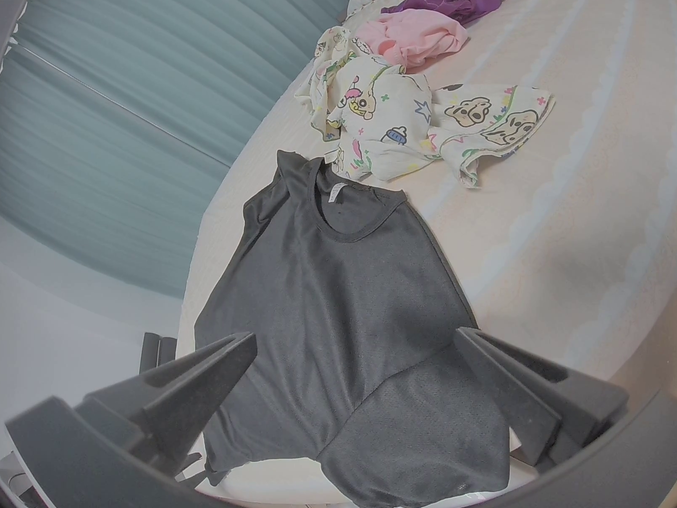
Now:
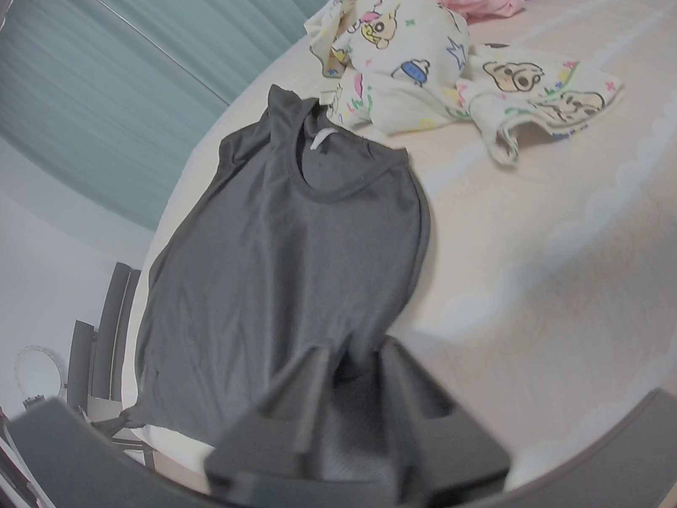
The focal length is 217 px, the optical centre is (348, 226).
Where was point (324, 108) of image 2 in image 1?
[329, 165]
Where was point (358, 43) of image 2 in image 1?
[349, 115]
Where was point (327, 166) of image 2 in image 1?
[346, 213]
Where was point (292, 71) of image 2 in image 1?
[286, 130]
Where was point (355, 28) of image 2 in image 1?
[343, 103]
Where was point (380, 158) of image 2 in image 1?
[386, 200]
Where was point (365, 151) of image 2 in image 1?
[373, 197]
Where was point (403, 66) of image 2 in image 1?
[388, 134]
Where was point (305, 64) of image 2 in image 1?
[296, 122]
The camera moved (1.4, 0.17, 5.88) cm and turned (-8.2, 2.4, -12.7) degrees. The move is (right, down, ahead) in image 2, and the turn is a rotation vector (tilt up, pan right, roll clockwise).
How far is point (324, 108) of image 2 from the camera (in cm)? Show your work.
Same point in image 1: (329, 165)
Lens distortion: too large to triangulate
Depth by eye ≈ 24.5 cm
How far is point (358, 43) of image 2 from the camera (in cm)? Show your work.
Same point in image 1: (349, 115)
Lens distortion: too large to triangulate
Depth by eye ≈ 15.2 cm
